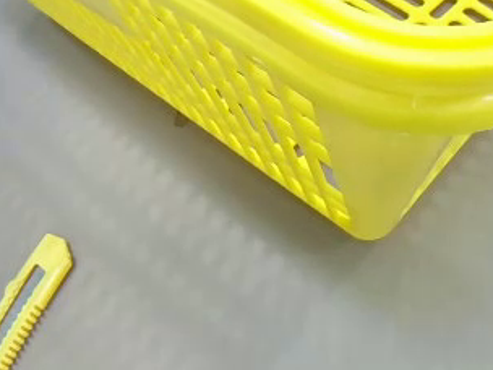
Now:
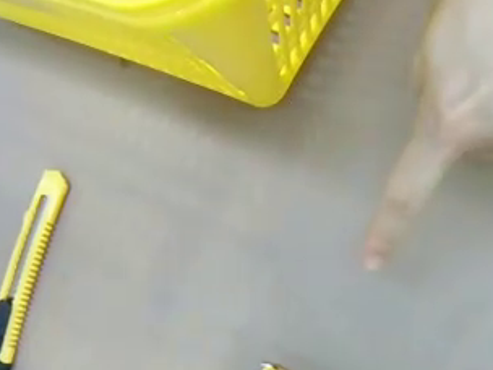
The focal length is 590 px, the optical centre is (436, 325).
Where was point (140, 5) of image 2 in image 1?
[367, 66]
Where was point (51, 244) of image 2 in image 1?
[34, 334]
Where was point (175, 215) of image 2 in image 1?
[210, 349]
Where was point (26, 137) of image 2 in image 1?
[33, 178]
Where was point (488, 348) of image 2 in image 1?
out of view
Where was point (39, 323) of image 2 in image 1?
out of view
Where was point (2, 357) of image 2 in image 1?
out of view
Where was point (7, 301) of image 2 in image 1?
out of view
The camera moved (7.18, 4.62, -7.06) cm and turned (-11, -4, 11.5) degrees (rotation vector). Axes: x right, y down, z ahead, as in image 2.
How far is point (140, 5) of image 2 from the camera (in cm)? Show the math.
In image 1: (367, 66)
Lens distortion: too large to triangulate
Estimated depth ≈ 13.5 cm
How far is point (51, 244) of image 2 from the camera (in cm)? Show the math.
In image 1: (34, 334)
Lens distortion: too large to triangulate
Estimated depth ≈ 31.7 cm
